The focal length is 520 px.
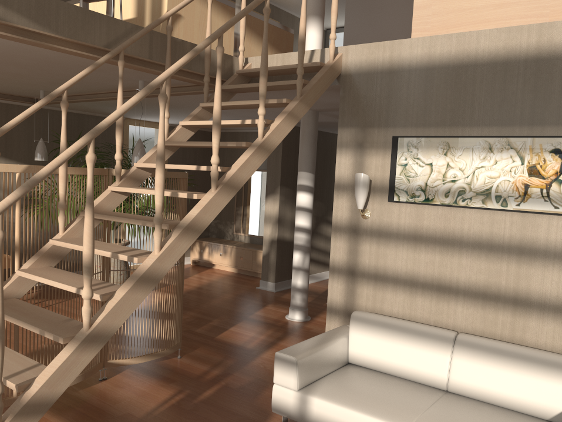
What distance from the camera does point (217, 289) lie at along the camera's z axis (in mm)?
7359

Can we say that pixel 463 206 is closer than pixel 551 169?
No

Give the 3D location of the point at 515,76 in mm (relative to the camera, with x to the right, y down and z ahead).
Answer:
(1519, -871, 3393)

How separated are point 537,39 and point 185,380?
11.4 feet

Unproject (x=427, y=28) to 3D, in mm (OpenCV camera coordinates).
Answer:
(1100, -1366, 3927)

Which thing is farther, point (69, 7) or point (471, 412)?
point (69, 7)

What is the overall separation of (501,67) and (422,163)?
803 millimetres

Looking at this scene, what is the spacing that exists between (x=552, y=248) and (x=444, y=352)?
0.95 m

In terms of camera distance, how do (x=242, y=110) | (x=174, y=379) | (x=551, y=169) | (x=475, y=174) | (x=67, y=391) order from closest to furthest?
(x=551, y=169), (x=475, y=174), (x=67, y=391), (x=174, y=379), (x=242, y=110)

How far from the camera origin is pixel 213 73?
4.50 m

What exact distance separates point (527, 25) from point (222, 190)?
2.20 meters

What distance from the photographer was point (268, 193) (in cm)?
745

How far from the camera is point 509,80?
3416 millimetres

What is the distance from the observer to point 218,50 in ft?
10.00

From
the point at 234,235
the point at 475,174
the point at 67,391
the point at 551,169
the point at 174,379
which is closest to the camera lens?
the point at 551,169

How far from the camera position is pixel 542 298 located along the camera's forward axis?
10.9ft

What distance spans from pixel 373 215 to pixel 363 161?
0.43 meters

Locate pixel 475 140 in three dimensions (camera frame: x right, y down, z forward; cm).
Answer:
(132, -47, 354)

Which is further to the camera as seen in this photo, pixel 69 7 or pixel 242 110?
pixel 242 110

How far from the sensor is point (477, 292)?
3565 mm

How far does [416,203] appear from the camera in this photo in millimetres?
3782

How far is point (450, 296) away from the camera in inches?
145

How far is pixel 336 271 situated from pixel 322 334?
0.72 m
